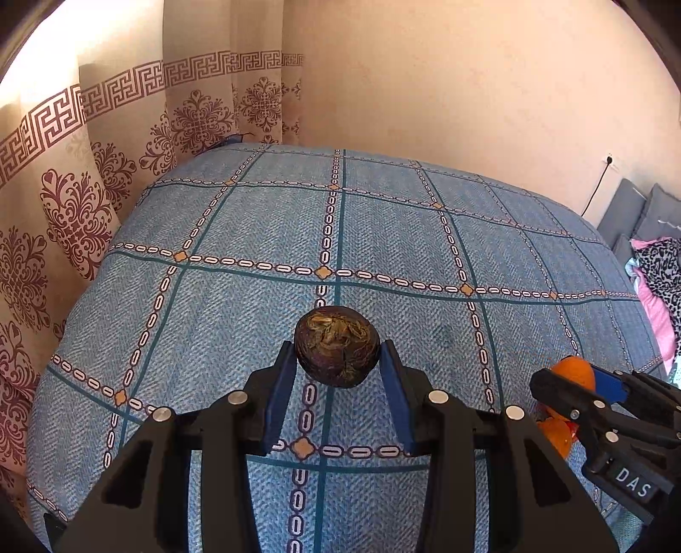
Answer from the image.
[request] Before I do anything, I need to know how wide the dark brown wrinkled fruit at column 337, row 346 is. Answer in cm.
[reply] Approximately 3.9 cm.
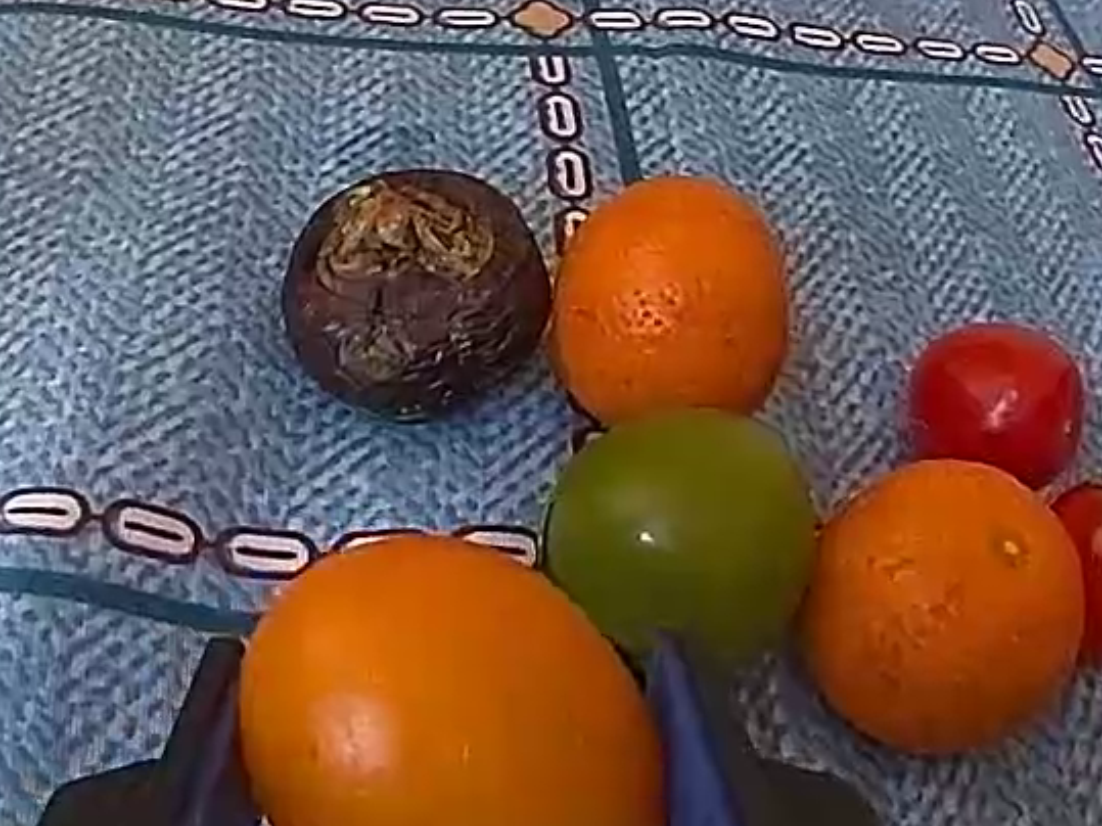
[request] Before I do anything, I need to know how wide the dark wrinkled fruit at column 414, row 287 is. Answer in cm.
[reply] Approximately 3.9 cm.
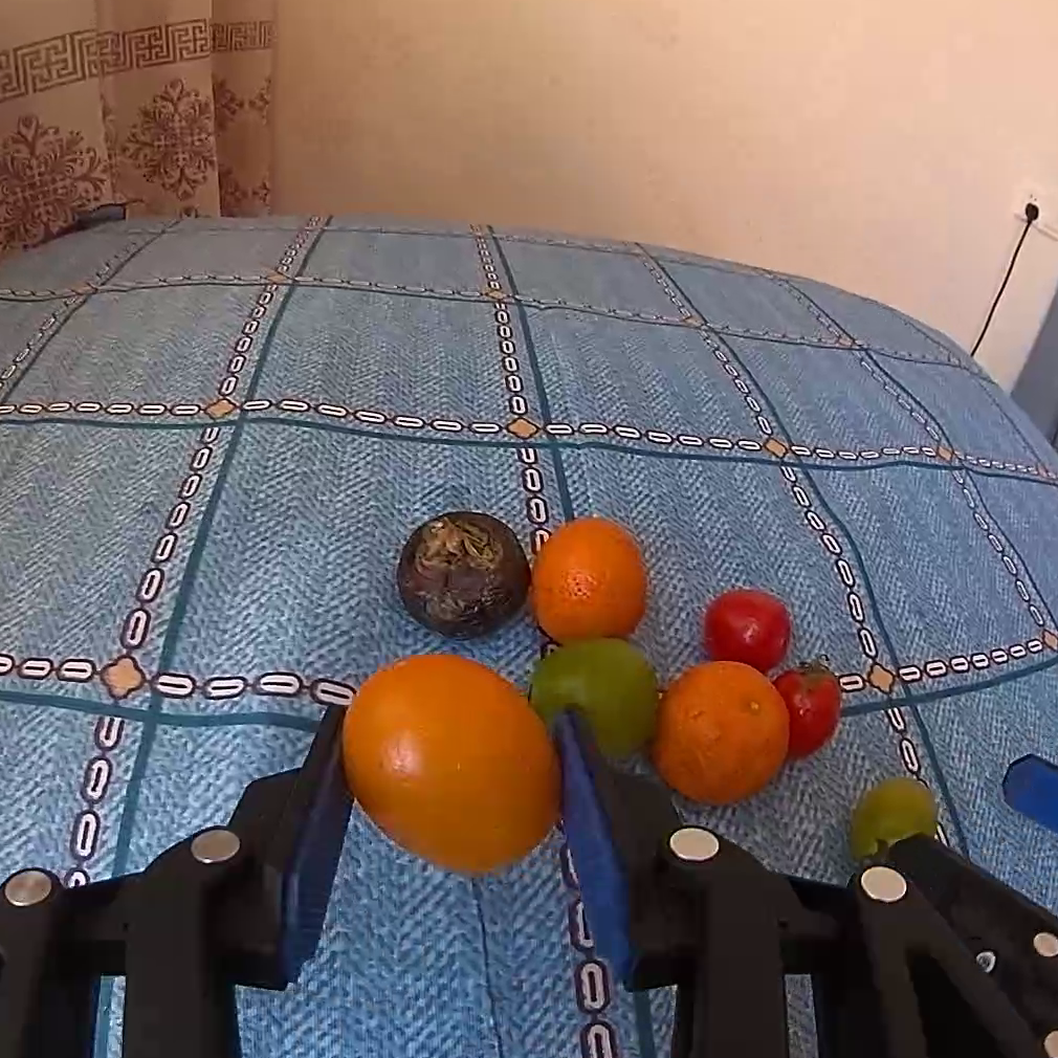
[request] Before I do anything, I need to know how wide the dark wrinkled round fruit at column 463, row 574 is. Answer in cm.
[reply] Approximately 4.0 cm.
